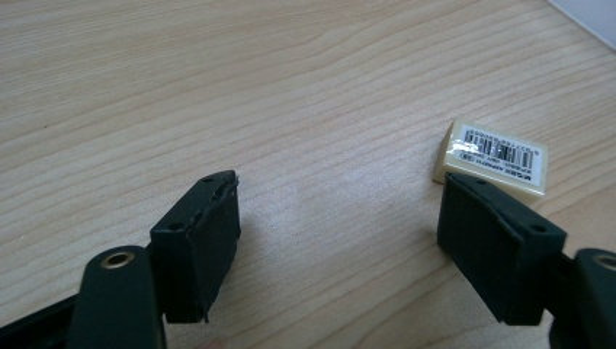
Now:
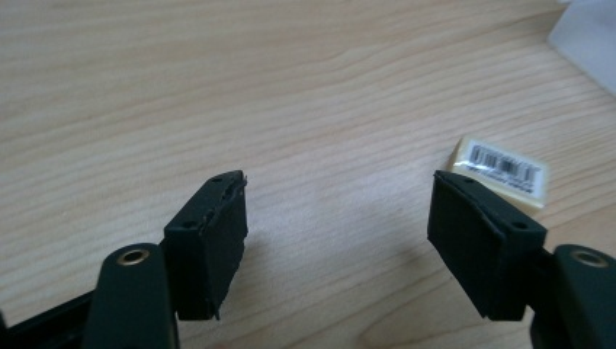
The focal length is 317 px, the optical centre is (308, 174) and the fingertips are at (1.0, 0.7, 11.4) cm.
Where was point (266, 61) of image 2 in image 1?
[238, 50]
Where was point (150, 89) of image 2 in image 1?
[111, 90]
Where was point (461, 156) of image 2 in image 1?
[453, 143]
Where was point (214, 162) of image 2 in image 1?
[185, 167]
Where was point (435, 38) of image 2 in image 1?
[420, 12]
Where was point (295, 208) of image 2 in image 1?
[277, 213]
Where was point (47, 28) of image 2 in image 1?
out of view
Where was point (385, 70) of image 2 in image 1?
[368, 51]
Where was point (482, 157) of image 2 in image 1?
[476, 142]
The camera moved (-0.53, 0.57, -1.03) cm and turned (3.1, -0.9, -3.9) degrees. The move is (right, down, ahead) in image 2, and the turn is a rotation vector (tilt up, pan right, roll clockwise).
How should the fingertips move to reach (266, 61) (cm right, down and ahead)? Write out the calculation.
Same point in image 1: (238, 50)
Lens distortion: small
Corrected for the turn = (238, 50) rotated by (-3.1, 0.9, 3.9) degrees = (252, 66)
Disparity in x = 252 − 266 = -14 px
Pixels from centre = 252 − 308 = -56 px
Depth = (focal length × move right − pixels from centre × move ahead) / disparity = (317 × (-0.53) − (-56) × (-1.03)) / (-14) = (-168.01 − 57.68) / (-14) = -225.69 / (-14) = 16.1 cm
Right of the camera = (x − centre x) × depth / focal length = (266 − 308) × 16.1 / 317 = -2.1 cm
Down from the camera = (y − centre y) × depth / focal length = (61 − 174) × 16.1 / 317 = -5.7 cm
Offset = (right, down, depth) − fingertips = (-2.1, -5.7, 16.1) − (1.0, 0.7, 11.4) = (-3.1, -6.4, 4.7) cm
Between the fingers? no
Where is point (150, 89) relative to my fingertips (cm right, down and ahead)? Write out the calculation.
Same point in image 1: (111, 90)
Lens distortion: small
Corrected for the turn = (111, 90) rotated by (-3.1, 0.9, 3.9) degrees = (126, 96)
Disparity in x = 126 − 150 = -24 px
Pixels from centre = 126 − 308 = -182 px
Depth = (focal length × move right − pixels from centre × move ahead) / disparity = (317 × (-0.53) − (-182) × (-1.03)) / (-24) = (-168.01 − 187.46) / (-24) = -355.47 / (-24) = 14.8 cm
Right of the camera = (x − centre x) × depth / focal length = (150 − 308) × 14.8 / 317 = -7.4 cm
Down from the camera = (y − centre y) × depth / focal length = (89 − 174) × 14.8 / 317 = -4.0 cm
Offset = (right, down, depth) − fingertips = (-7.4, -4.0, 14.8) − (1.0, 0.7, 11.4) = (-8.4, -4.7, 3.4) cm
Between the fingers? no
